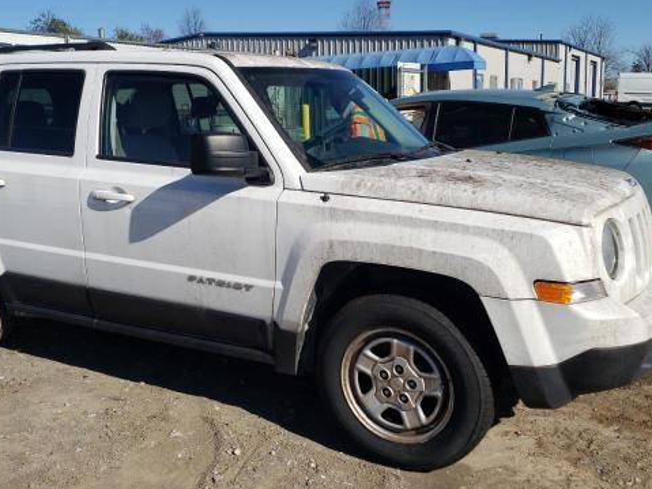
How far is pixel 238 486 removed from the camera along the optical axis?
362 centimetres

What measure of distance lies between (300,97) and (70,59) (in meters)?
1.47

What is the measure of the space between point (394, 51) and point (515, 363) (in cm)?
2805

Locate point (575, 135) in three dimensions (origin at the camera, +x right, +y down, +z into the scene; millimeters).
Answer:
(2149, -942, 6814)

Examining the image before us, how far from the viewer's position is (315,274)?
3.72 m

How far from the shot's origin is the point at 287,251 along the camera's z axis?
149 inches

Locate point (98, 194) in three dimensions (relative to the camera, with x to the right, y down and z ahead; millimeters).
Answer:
(-1262, -280, 4267)

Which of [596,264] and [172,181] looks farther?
[172,181]

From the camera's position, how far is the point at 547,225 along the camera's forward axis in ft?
10.8

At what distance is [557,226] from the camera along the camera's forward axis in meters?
3.28

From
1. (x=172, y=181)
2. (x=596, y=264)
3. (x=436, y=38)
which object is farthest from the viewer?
(x=436, y=38)

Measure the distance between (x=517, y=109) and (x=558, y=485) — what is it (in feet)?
14.1

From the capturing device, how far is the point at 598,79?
60289mm

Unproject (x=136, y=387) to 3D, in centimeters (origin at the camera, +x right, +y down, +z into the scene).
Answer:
(-117, 89, 479)

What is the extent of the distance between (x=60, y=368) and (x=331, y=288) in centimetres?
231

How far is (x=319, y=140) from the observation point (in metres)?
4.06

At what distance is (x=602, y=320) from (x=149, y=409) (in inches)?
101

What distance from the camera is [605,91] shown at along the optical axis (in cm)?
6343

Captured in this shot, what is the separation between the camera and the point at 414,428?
3.71 m

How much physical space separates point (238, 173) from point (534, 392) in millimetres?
1686

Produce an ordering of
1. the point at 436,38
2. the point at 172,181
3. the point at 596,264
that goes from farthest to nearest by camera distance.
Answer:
1. the point at 436,38
2. the point at 172,181
3. the point at 596,264

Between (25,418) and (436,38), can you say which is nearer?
(25,418)
